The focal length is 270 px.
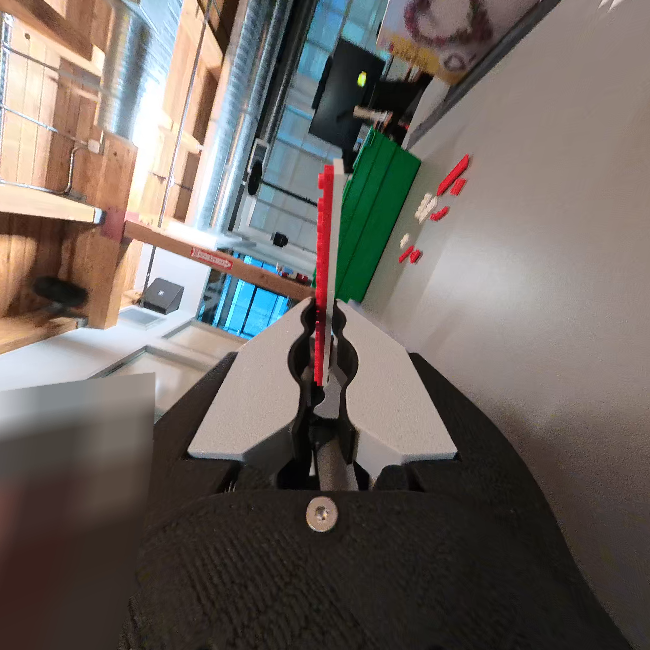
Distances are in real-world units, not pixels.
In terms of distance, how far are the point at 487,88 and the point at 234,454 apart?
1.440ft

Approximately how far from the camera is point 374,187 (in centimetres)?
46.8

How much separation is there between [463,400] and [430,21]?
1.563ft

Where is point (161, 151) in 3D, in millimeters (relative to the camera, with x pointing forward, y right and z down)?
(3918, -2347, -2498)

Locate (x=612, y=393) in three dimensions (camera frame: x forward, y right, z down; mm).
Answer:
(99, 105, 25)

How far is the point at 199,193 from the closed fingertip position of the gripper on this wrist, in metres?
5.12

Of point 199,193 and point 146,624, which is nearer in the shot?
point 146,624

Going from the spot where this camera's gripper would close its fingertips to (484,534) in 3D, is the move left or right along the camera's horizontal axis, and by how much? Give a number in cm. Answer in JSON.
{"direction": "right", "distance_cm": 2.8}

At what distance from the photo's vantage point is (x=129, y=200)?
2835 millimetres

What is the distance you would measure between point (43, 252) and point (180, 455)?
3957mm

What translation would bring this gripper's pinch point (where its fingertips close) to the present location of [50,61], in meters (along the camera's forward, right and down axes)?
(2.064, -2.234, -2.132)

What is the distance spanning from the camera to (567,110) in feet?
0.57

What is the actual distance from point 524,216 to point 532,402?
0.12 metres

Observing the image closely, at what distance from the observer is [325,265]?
123 mm

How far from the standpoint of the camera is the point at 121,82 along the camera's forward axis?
6.662 feet

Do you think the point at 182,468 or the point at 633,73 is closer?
the point at 182,468

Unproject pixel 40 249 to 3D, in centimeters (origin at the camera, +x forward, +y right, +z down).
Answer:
(272.0, -283.5, -75.1)

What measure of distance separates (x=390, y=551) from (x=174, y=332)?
14.556ft

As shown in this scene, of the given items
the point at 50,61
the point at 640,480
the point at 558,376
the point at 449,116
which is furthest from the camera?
the point at 50,61

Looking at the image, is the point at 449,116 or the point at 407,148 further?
the point at 407,148

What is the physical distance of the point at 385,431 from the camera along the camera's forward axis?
0.07 metres

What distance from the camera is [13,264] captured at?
2521 mm

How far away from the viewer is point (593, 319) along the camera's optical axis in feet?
0.38

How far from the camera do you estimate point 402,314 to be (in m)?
0.32

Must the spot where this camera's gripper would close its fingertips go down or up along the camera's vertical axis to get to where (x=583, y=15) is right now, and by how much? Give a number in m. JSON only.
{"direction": "up", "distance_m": 0.204}

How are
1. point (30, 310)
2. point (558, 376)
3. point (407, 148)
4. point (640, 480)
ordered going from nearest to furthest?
point (640, 480) < point (558, 376) < point (407, 148) < point (30, 310)

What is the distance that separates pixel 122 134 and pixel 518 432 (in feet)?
10.06
